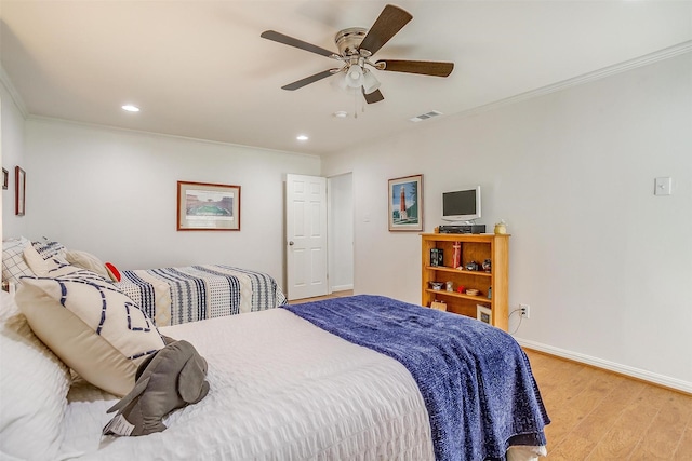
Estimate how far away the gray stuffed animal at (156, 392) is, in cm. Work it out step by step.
Opposite edges: (187, 341), (112, 435)
Real span ≈ 33.6 cm
Span in the image = √((187 - 112)² + (435 - 341)²) = 120 px
Focal length ≈ 330 px
Distance from the camera = focal length · real span / span in the image = 330 · 33.6 / 120 = 92.4 cm
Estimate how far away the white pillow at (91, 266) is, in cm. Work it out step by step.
Opposite edges: (65, 255), (108, 272)
Real span ≈ 37.3 cm
Span in the image = √((108 - 65)² + (272 - 255)²) = 46 px
Distance from the camera = focal length · real span / span in the image = 330 · 37.3 / 46 = 267.6 cm
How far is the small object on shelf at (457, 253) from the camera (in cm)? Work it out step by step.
Opposite edges: (456, 241), (456, 268)
Real span ≈ 29.9 cm
Span in the image = 268 - 241 = 27 px
Distance from the camera = focal length · real span / span in the image = 330 · 29.9 / 27 = 365.4 cm
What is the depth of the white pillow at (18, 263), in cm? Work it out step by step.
Opposite edges: (12, 238), (15, 283)
Real span ≈ 26.4 cm
Span in the image = √((15 - 12)² + (283 - 238)²) = 45 px
Distance from the camera = focal length · real span / span in the image = 330 · 26.4 / 45 = 193.6 cm
